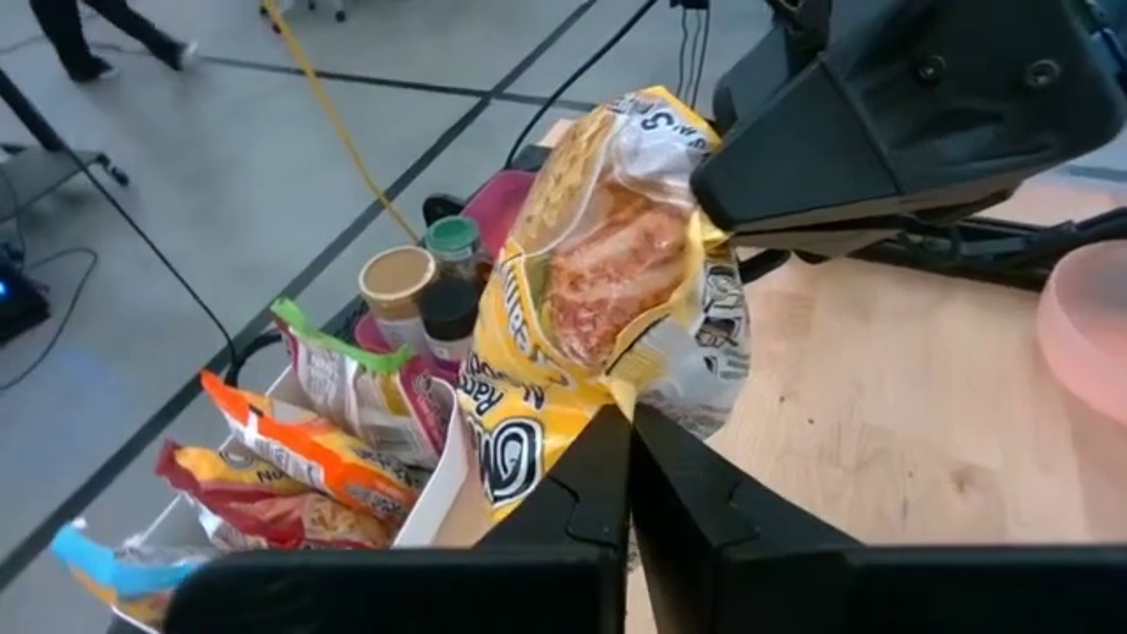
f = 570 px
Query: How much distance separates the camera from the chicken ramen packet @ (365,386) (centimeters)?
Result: The camera is 35.2 cm from the chicken ramen packet @ (365,386).
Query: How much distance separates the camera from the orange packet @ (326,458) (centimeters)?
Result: The camera is 31.3 cm from the orange packet @ (326,458).
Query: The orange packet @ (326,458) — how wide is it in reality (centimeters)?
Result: It's about 3.8 cm across.
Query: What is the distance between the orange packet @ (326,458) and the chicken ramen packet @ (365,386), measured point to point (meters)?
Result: I'd say 0.053 m.
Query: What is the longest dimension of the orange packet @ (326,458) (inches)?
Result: 5.8 in end to end.
